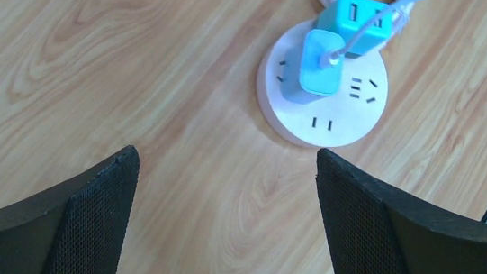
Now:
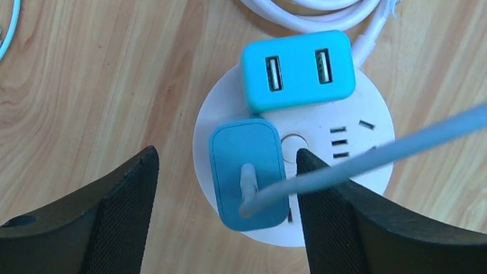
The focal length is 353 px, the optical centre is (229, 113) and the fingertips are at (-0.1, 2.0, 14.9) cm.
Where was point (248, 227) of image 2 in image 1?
[315, 84]
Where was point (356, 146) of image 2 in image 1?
[364, 93]
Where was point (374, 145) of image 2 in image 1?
[374, 97]
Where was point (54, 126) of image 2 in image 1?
[163, 21]
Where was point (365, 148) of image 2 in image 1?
[369, 97]
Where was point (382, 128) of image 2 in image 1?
[381, 89]
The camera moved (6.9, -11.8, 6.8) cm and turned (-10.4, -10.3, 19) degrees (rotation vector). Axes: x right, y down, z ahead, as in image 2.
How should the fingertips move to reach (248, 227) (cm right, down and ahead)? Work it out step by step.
Match in image 1: (315, 84)
Lens distortion: small
With the camera's turn undone = (315, 84) rotated by (10.4, 10.3, -19) degrees = (363, -26)
Disparity in y = -26 − 227 = -253 px
Pixels from centre = -26 − 113 = -139 px
Depth = (focal length × move down − pixels from centre × move ahead) / disparity = (353 × (-11.8) − (-139) × 6.8) / (-253) = (-4165.4 − (-945.2)) / (-253) = -3220.2 / (-253) = 12.7 cm
Right of the camera = (x − centre x) × depth / focal length = (248 − 229) × 12.7 / 353 = 0.7 cm
Down from the camera = (y − centre y) × depth / focal length = (227 − 113) × 12.7 / 353 = 4.1 cm
From the fingertips = (right, down, depth) − fingertips = (0.7, 4.1, 12.7) − (-0.1, 2.0, 14.9) = (0.8, 2.1, -2.2) cm
Is that point where the fingertips would close? maybe
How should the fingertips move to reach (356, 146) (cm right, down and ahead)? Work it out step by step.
Match in image 1: (364, 93)
Lens distortion: small
With the camera's turn undone = (364, 93) rotated by (10.4, 10.3, -19) degrees = (422, -37)
Disparity in y = -37 − 146 = -183 px
Pixels from centre = -37 − 113 = -150 px
Depth = (focal length × move down − pixels from centre × move ahead) / disparity = (353 × (-11.8) − (-150) × 6.8) / (-183) = (-4165.4 − (-1020)) / (-183) = -3145.4 / (-183) = 17.2 cm
Right of the camera = (x − centre x) × depth / focal length = (356 − 229) × 17.2 / 353 = 6.2 cm
Down from the camera = (y − centre y) × depth / focal length = (146 − 113) × 17.2 / 353 = 1.6 cm
From the fingertips = (right, down, depth) − fingertips = (6.2, 1.6, 17.2) − (-0.1, 2.0, 14.9) = (6.3, -0.4, 2.3) cm
Is that point where the fingertips would close? no
